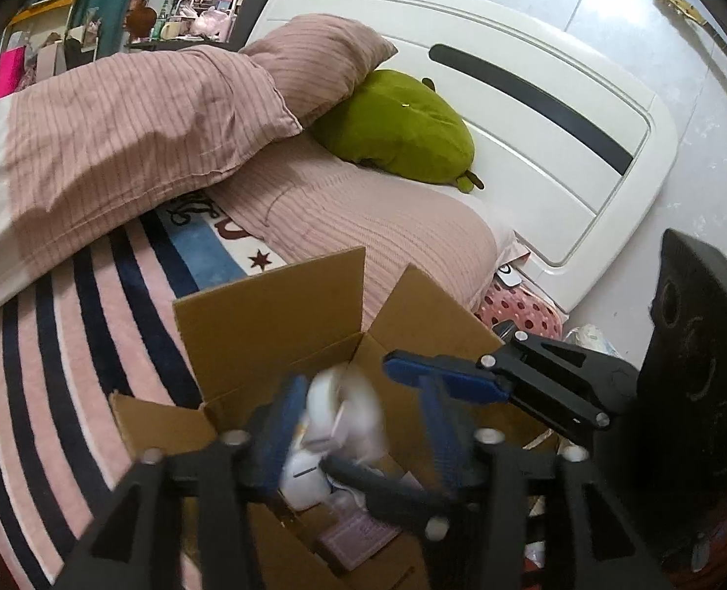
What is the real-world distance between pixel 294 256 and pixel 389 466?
0.287m

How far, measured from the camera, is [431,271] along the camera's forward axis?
36.6 centimetres

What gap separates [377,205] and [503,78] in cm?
44.9

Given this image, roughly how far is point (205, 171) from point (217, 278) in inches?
6.23

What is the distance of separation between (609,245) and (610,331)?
0.285 metres

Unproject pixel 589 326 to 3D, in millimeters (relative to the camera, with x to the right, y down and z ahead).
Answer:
(529, 71, 558)

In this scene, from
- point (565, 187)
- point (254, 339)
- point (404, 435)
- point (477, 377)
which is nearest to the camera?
point (477, 377)

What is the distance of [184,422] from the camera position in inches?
4.86

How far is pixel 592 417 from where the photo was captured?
0.291ft

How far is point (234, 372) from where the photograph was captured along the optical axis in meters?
0.161

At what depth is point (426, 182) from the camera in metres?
0.548

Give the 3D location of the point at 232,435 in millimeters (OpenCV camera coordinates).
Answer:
(-39, 42, 78)

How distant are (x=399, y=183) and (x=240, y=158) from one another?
294 millimetres

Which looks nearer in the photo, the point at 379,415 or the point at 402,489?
the point at 402,489

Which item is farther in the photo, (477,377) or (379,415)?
(379,415)

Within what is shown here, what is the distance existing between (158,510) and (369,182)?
53.1 centimetres

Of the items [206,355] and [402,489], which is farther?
[206,355]

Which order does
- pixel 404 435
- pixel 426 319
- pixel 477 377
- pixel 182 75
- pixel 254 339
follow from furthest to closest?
pixel 182 75, pixel 404 435, pixel 426 319, pixel 254 339, pixel 477 377

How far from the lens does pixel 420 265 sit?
366 mm

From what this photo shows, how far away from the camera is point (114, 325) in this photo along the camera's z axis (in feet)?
0.826

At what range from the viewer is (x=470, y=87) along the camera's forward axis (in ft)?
1.756

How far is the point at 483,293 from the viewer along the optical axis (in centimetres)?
45.5

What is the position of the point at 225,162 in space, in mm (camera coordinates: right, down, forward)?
(-195, -189, 365)
